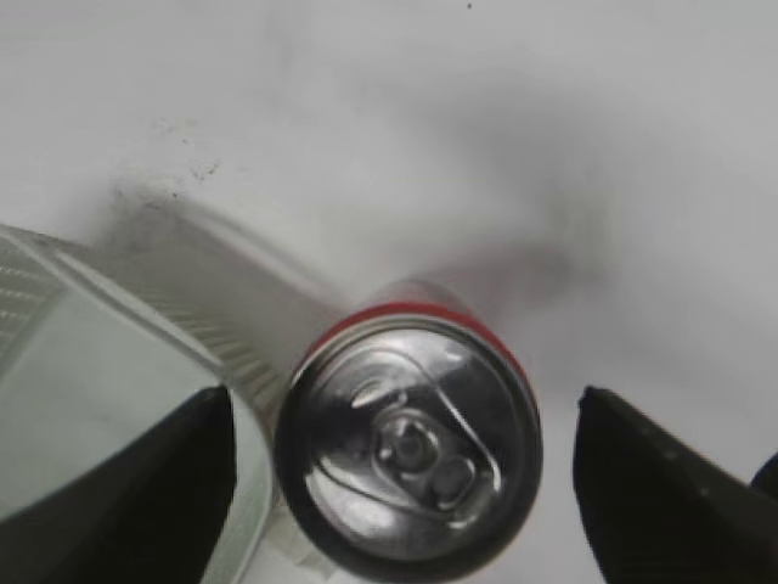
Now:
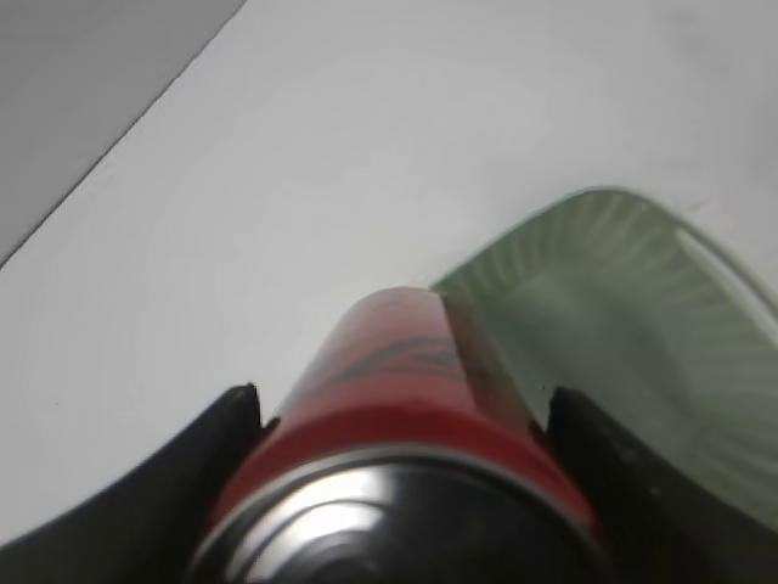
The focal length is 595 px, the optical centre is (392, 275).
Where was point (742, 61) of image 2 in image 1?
out of view
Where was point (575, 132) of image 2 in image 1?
out of view
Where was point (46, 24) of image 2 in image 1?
out of view
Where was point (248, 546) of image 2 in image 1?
moved
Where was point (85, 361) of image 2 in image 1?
out of view
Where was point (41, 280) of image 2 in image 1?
out of view
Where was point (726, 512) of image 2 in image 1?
on the gripper
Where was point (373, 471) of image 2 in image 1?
moved
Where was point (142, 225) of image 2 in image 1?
out of view
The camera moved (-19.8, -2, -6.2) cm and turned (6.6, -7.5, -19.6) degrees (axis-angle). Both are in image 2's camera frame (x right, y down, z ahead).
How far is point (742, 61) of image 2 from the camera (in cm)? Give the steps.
Same point in image 1: out of view, so can't triangulate
Depth ≈ 32.1 cm
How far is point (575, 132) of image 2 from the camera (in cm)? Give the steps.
Same point in image 1: out of view, so can't triangulate
Depth ≈ 32.9 cm
